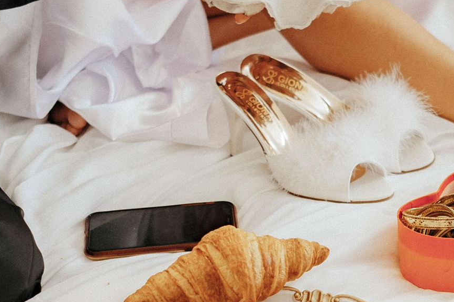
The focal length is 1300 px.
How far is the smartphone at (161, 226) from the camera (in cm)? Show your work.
Edges: (85, 237), (237, 222)
Actual span across the line of sight ≈ 15.9 cm
Span in pixels = √((237 - 85)² + (237 - 222)²) = 153 px
Distance = focal length · actual span / span in pixels = 1300 · 15.9 / 153 = 135.1 cm
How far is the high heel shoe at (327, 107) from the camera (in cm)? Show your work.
Edges: (240, 65), (428, 164)
Actual span across the line of sight ≈ 24.3 cm
Span in pixels = √((428 - 240)² + (164 - 65)²) = 212 px
Distance = focal length · actual span / span in pixels = 1300 · 24.3 / 212 = 149.0 cm
